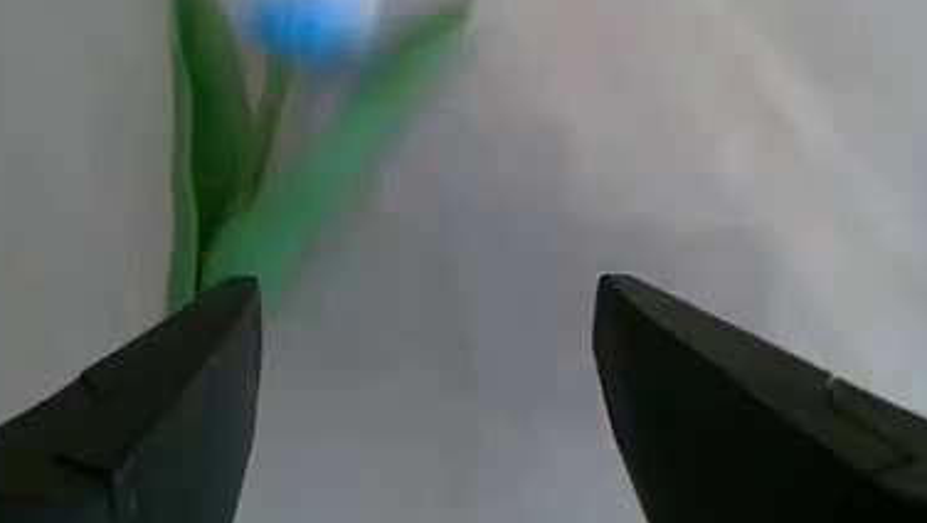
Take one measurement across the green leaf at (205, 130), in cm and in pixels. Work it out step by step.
Real span ≈ 1.7 cm
Edge pixels: (177, 130), (251, 131)
Span in pixels = √((251 − 177)² + (131 − 130)²) = 74 px
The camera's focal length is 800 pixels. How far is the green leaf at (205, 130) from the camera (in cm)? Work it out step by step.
Distance from the camera = focal length × real span ÷ span in pixels = 800 × 1.7 ÷ 74 = 18.4 cm
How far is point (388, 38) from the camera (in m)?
0.173
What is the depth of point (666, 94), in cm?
16.3
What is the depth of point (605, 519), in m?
0.163
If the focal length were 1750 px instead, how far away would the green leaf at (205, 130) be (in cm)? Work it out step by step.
Distance from the camera = focal length × real span ÷ span in pixels = 1750 × 1.7 ÷ 74 = 40.2 cm
